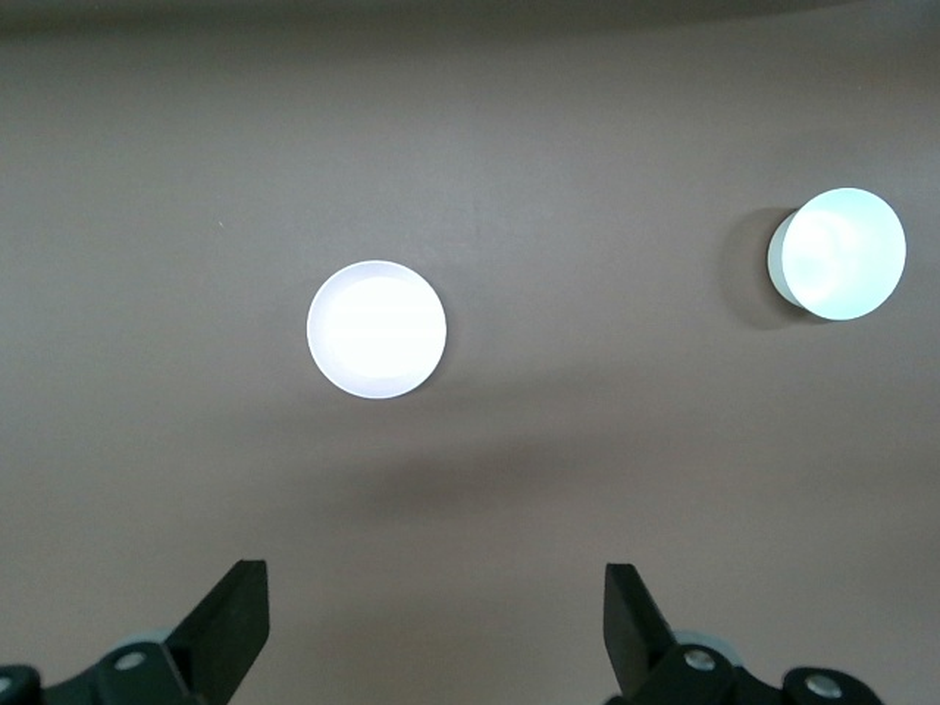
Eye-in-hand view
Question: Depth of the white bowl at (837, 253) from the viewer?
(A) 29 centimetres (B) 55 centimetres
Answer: (B) 55 centimetres

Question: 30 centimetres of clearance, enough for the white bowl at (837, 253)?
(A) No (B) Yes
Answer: (B) Yes

